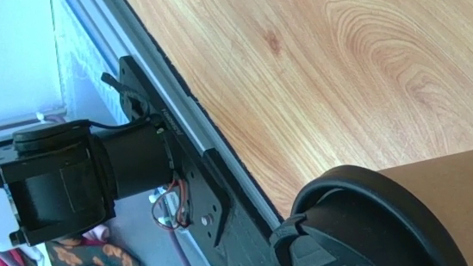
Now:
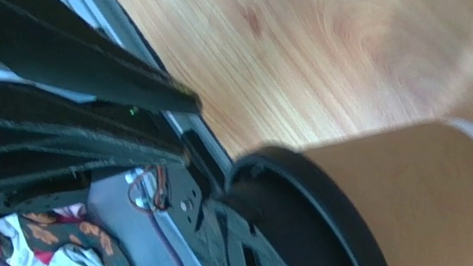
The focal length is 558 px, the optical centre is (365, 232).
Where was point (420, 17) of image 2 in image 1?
[424, 30]
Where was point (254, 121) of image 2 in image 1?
[273, 136]
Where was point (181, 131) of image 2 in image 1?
[203, 149]
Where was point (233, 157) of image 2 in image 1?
[252, 171]
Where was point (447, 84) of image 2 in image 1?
[449, 90]
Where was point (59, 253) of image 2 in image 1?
out of view
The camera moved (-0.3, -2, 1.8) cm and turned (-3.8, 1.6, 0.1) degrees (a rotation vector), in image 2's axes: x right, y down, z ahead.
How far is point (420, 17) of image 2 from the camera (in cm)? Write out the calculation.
Same point in image 1: (424, 30)
Lens distortion: small
With the camera's turn undone = (424, 30) rotated by (3.8, -1.6, -0.1) degrees = (409, -12)
Disparity in y = -12 - 17 = -29 px
Pixels from centre = -12 - 232 = -244 px
Depth = (focal length * move down - pixels from centre * move ahead) / disparity = (558 * (-2) - (-244) * 1.8) / (-29) = (-1116 - (-439.2)) / (-29) = -676.8 / (-29) = 23.3 cm
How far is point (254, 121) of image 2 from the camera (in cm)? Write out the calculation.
Same point in image 1: (273, 136)
Lens distortion: small
With the camera's turn undone = (273, 136) rotated by (3.8, -1.6, -0.1) degrees = (255, 97)
Disparity in y = 97 - 121 = -24 px
Pixels from centre = 97 - 232 = -135 px
Depth = (focal length * move down - pixels from centre * move ahead) / disparity = (558 * (-2) - (-135) * 1.8) / (-24) = (-1116 - (-243)) / (-24) = -873 / (-24) = 36.4 cm
